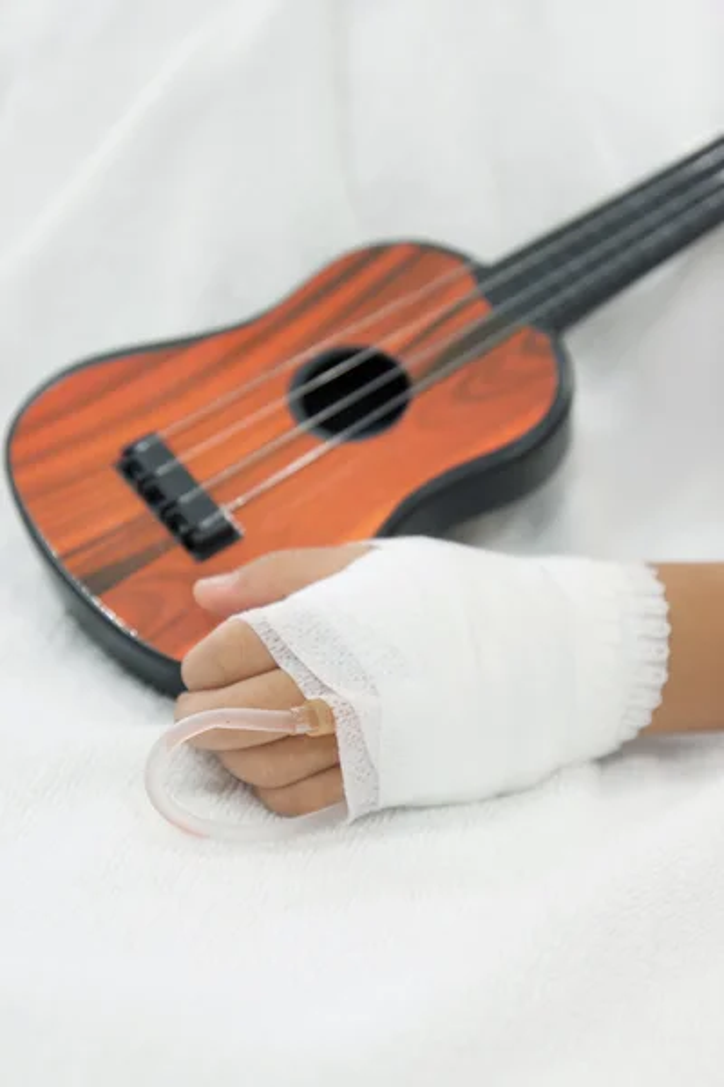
Query: Which sits closer to the camera, the gauze wrap or the sound hole, in this frame?
Result: The gauze wrap
Query: Given 25 centimetres, is the guitar bridge nearer the camera than that?
Result: No
Query: For the log: distance between the sound hole at x=350, y=392 and the gauze wrap at x=471, y=665?
Result: Around 15.0 centimetres
